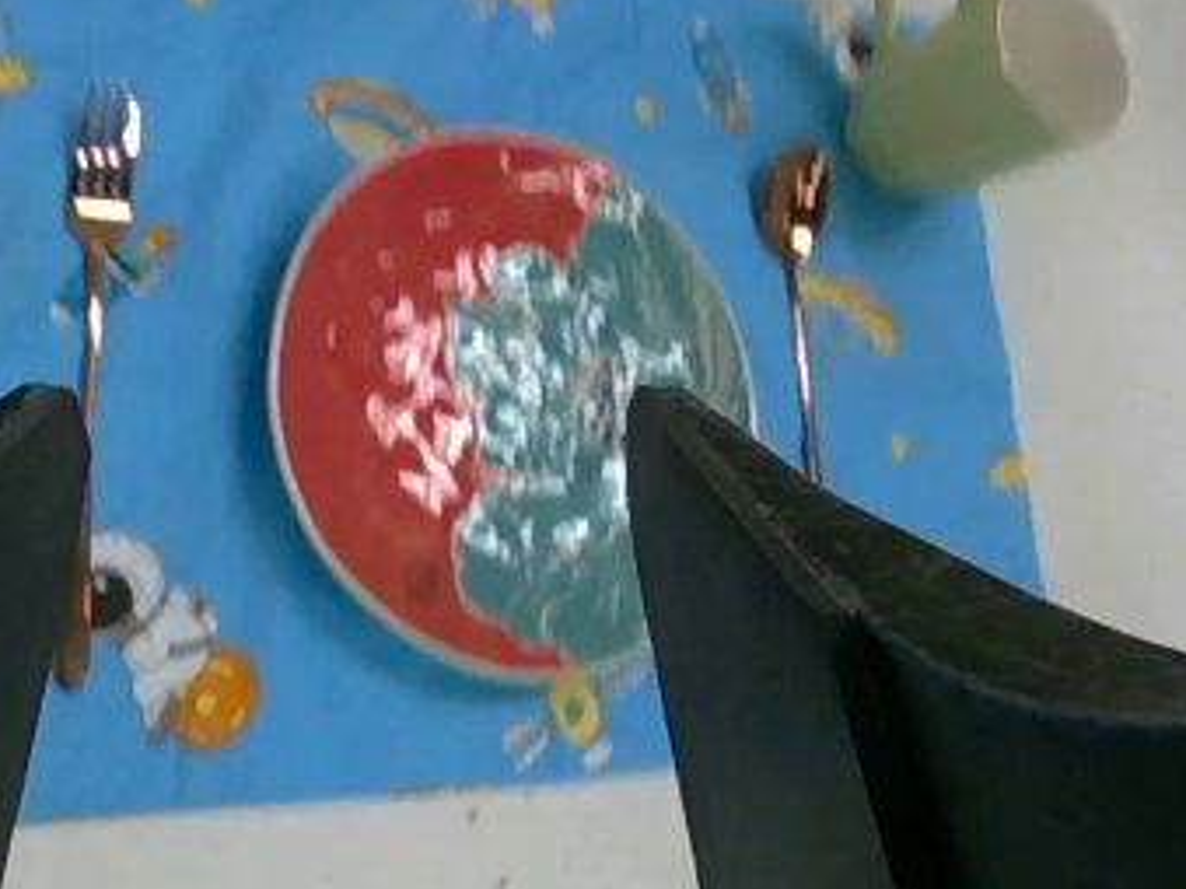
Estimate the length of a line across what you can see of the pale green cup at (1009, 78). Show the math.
Actual size ≈ 10.8 cm
Edge pixels: (876, 51), (1123, 101)
Size in the image = √((1123 - 876)² + (101 - 51)²) = 252 px
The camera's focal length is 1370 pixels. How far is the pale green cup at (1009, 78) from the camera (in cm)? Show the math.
Distance = focal length × actual size / size in the image = 1370 × 10.8 / 252 = 58.7 cm
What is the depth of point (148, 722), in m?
0.46
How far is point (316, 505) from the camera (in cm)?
48.3
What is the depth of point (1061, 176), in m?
0.73
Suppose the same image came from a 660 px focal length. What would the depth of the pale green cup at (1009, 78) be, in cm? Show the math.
Distance = focal length × actual size / size in the image = 660 × 10.8 / 252 = 28.3 cm
